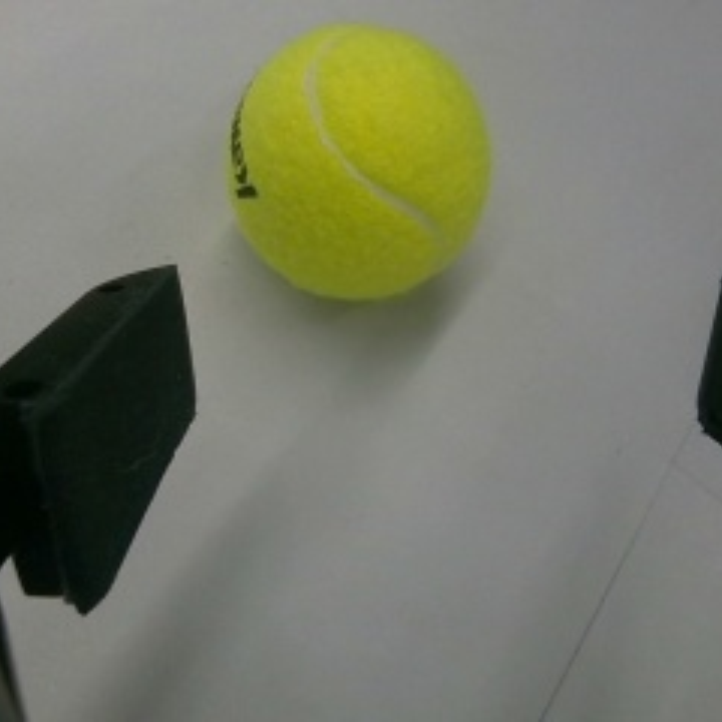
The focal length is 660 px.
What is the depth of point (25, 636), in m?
0.134
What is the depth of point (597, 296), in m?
0.212
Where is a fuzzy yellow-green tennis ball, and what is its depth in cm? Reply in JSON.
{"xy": [359, 145], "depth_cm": 13.8}
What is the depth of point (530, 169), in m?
0.230
